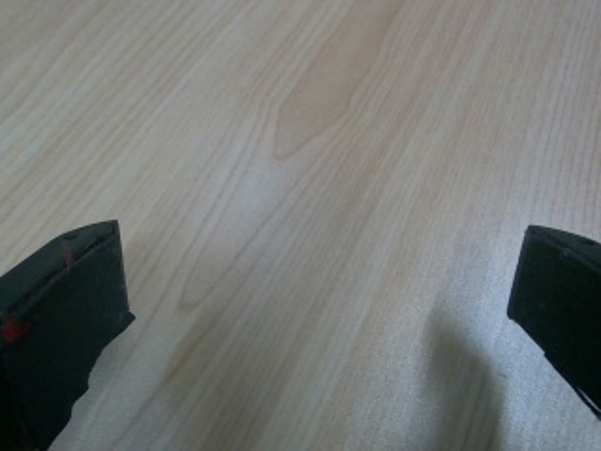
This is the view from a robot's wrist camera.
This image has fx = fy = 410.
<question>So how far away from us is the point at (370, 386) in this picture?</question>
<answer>10.5 centimeters or so.</answer>
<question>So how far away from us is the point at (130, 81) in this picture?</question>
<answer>16.3 centimeters or so.</answer>
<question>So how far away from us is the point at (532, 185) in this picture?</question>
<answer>13.4 centimeters or so.</answer>
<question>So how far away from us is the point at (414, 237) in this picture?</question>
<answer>12.6 centimeters or so.</answer>
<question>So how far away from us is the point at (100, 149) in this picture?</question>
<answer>14.6 centimeters or so.</answer>
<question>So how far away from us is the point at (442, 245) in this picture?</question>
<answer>12.4 centimeters or so.</answer>
